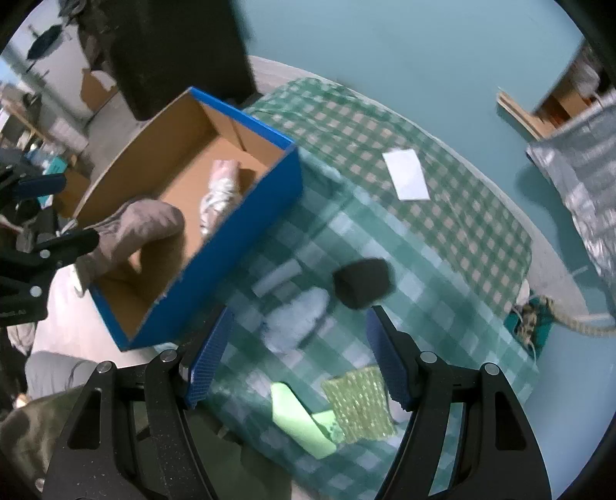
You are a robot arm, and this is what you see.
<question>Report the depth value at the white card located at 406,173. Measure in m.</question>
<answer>It's 0.678 m away.</answer>
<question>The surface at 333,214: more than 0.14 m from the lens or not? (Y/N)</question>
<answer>Y</answer>
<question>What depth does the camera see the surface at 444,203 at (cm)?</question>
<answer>65.7 cm or so.</answer>
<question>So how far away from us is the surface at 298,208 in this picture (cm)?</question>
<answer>Depth: 33.4 cm.</answer>
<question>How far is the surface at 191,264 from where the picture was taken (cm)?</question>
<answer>Somewhere near 21.4 cm.</answer>
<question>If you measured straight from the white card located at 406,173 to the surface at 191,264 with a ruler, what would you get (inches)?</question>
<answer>I'd say 27.4 in.</answer>
